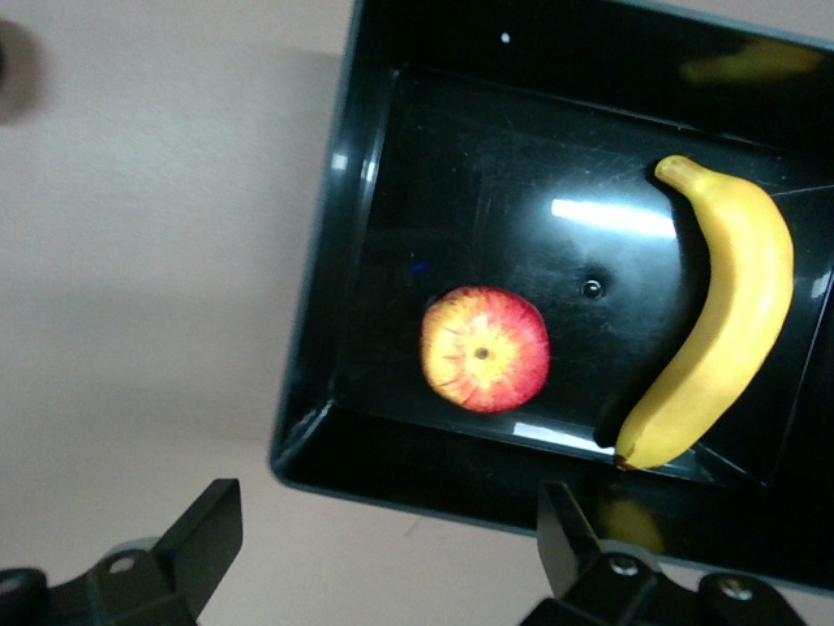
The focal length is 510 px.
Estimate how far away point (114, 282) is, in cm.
32.2
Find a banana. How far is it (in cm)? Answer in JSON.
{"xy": [723, 327], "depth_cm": 28.7}
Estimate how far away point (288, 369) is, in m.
0.225
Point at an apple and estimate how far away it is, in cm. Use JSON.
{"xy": [482, 347], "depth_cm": 25.8}
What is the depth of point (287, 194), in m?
0.316
